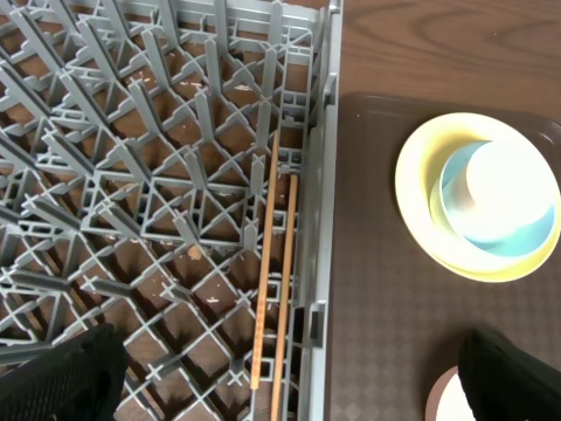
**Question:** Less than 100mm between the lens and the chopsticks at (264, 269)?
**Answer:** no

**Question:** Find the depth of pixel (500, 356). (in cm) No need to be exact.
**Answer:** Around 8cm.

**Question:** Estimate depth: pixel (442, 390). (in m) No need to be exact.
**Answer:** Around 0.33m.

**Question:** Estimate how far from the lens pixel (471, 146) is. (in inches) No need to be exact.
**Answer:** That's 14in.

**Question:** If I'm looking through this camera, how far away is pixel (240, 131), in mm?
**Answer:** Roughly 394mm from the viewpoint.

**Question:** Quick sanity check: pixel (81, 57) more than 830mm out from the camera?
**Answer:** no

